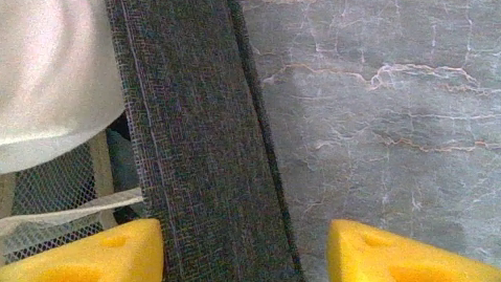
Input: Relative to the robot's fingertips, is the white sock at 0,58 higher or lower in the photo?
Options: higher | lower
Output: higher
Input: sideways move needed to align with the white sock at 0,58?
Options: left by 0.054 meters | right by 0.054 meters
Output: left by 0.054 meters
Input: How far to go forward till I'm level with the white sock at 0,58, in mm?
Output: 14 millimeters
